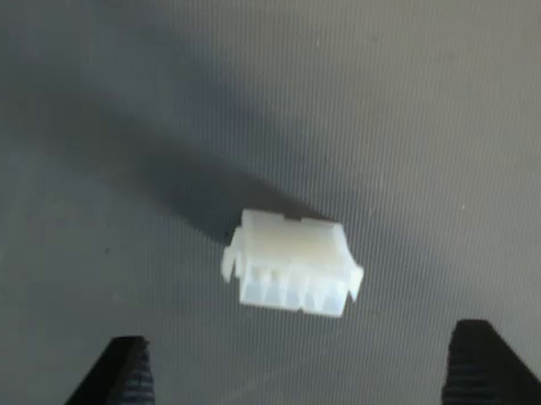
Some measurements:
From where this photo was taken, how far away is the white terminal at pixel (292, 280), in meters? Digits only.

0.147

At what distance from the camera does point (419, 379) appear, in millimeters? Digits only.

187

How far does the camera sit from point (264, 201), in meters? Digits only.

0.165

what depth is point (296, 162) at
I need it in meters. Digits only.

0.162

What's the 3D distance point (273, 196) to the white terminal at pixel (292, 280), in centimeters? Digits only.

2.6

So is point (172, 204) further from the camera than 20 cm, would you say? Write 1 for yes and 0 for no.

0

